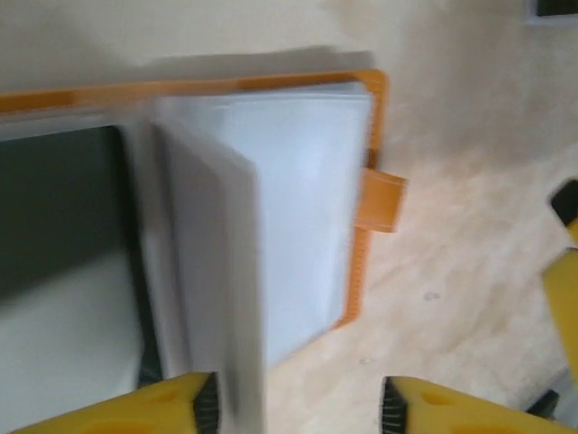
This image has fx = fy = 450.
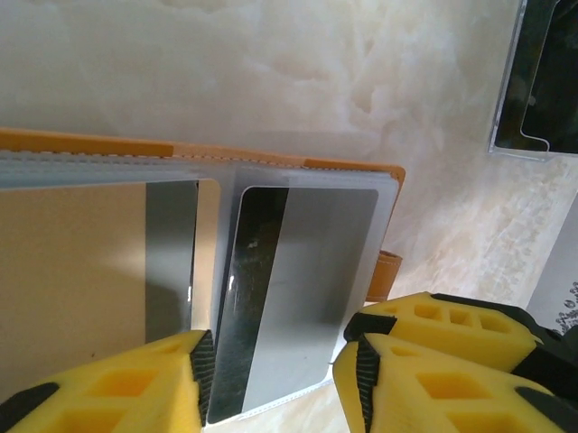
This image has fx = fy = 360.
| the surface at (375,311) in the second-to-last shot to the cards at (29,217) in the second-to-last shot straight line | 15.7 centimeters |
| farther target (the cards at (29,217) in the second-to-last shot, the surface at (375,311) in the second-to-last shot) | the surface at (375,311) in the second-to-last shot |
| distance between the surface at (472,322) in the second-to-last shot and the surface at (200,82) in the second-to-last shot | 24.5 centimeters |
